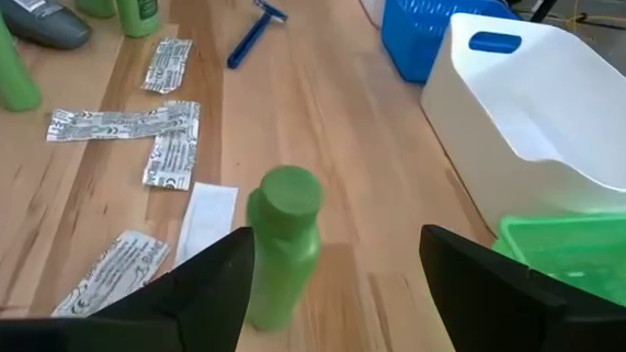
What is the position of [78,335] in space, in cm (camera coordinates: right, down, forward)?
(-2.4, 1.6, 3.5)

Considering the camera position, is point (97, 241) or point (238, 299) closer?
point (238, 299)

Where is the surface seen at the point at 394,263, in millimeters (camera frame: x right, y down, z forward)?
(52, 57, 230)

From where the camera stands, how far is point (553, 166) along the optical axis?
208 mm

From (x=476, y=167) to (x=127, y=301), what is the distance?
0.873 ft

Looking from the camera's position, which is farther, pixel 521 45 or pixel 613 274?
pixel 521 45

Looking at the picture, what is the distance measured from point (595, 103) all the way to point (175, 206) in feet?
1.166

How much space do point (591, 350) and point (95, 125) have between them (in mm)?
283

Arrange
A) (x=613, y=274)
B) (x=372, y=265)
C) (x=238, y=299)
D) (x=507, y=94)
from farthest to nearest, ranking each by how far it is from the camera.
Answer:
(x=507, y=94) → (x=613, y=274) → (x=372, y=265) → (x=238, y=299)

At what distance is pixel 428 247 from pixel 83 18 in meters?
0.378

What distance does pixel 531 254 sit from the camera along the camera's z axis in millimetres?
221

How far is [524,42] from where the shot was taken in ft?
1.127

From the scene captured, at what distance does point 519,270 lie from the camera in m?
0.075

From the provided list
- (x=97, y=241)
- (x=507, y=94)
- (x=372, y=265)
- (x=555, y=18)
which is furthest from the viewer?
(x=555, y=18)

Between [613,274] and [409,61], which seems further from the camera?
[409,61]

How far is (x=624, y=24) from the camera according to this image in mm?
3449

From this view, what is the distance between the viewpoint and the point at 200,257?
0.082 meters

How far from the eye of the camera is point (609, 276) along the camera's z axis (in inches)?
10.01

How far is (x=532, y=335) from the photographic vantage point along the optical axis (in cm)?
6.2

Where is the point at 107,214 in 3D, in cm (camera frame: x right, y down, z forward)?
(-12.1, 2.3, 20.8)

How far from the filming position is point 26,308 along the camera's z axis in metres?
0.168

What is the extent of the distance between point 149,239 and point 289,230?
4.63 inches

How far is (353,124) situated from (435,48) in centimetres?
11.7
